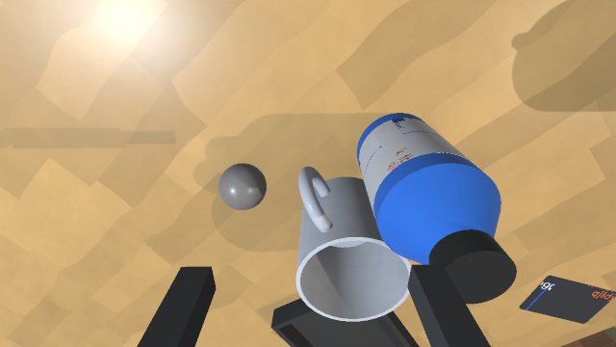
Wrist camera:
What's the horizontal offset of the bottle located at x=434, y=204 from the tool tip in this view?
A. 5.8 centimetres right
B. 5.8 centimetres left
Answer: A. 5.8 centimetres right
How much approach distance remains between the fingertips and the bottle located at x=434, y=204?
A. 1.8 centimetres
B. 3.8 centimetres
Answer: B. 3.8 centimetres
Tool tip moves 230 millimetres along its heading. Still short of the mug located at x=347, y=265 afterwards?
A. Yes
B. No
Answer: B. No
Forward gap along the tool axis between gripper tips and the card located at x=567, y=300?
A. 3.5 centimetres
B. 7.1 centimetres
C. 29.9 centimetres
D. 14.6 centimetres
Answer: D. 14.6 centimetres
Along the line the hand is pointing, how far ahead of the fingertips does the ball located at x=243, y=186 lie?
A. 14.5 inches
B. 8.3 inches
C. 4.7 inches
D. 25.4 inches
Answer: C. 4.7 inches
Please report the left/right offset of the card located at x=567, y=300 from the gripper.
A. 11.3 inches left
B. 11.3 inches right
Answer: B. 11.3 inches right
